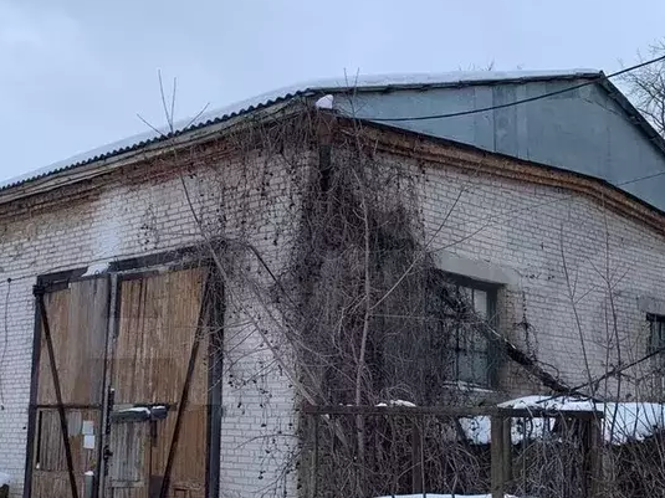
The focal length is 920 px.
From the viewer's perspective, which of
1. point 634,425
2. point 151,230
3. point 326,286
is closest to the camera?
point 634,425

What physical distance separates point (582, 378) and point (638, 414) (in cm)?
634

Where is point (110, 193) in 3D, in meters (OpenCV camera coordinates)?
(-2.61, -0.66, 10.68)

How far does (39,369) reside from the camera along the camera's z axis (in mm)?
11052

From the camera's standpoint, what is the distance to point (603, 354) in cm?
1174

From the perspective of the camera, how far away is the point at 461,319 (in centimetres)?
961

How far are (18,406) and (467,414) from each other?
8370 millimetres

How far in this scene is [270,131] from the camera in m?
8.96

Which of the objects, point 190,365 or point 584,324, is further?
point 584,324

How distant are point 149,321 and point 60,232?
2318mm

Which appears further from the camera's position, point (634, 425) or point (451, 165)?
point (451, 165)

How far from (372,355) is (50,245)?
506cm

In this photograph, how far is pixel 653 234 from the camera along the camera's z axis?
13.4m

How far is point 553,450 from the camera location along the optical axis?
184 inches

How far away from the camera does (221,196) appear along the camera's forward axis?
937 centimetres

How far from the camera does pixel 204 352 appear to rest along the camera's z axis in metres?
9.09

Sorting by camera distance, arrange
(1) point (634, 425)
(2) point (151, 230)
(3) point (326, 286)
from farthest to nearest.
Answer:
1. (2) point (151, 230)
2. (3) point (326, 286)
3. (1) point (634, 425)

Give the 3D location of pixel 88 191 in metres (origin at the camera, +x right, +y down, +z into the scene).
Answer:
(-2.93, -0.70, 10.91)

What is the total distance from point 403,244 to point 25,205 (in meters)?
5.49

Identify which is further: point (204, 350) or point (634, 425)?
point (204, 350)

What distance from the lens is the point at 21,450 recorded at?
11200 millimetres

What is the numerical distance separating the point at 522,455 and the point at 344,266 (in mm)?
4008

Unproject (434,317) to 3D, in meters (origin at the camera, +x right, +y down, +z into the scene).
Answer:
(0.99, 0.67, 9.17)
